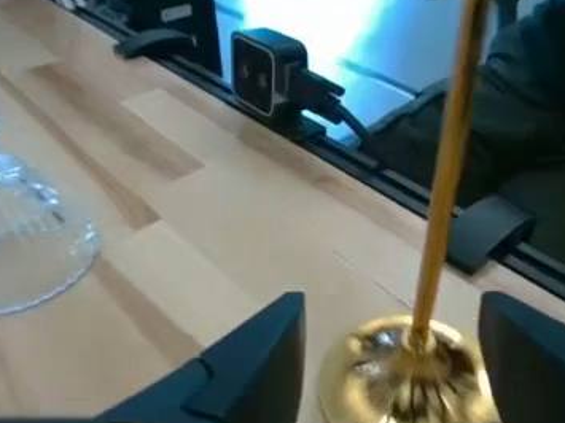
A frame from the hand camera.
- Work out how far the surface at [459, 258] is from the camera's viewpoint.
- 24 centimetres
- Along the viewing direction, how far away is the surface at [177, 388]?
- 7 centimetres
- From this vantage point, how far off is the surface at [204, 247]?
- 27 centimetres
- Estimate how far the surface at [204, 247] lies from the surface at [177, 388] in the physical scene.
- 21 centimetres
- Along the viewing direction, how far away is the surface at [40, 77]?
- 45 centimetres
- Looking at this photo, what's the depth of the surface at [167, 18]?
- 79 centimetres
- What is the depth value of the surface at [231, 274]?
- 25 centimetres
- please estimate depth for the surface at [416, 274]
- 24 centimetres
